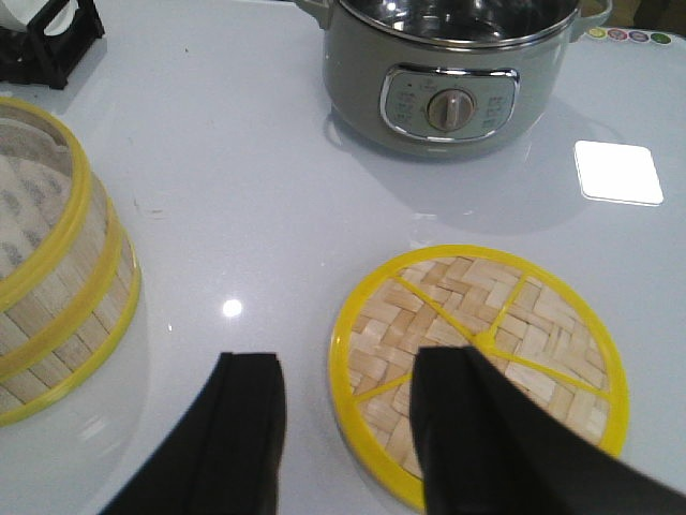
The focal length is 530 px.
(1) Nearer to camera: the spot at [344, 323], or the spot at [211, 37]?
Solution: the spot at [344, 323]
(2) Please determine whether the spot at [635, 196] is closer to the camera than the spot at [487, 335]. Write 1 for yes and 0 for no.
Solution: 0
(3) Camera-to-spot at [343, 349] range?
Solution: 40 centimeters
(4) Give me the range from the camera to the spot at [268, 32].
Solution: 69 centimeters
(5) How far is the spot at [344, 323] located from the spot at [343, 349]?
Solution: 2 centimeters
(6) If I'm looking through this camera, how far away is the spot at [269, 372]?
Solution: 10 centimeters
